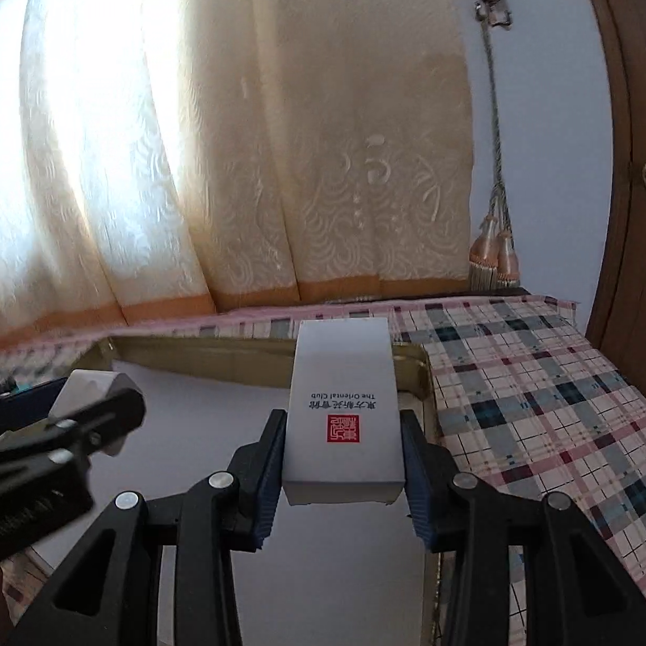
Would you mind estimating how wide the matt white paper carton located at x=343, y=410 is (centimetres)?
Best guess: 4.0 centimetres.
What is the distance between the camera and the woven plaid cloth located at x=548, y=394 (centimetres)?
The depth is 21.9 centimetres.
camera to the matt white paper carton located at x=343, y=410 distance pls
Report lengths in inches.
The matt white paper carton located at x=343, y=410 sits about 4.5 inches away.
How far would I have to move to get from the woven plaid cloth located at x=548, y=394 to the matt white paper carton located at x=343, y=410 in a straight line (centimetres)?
Estimated: 19.7 centimetres.
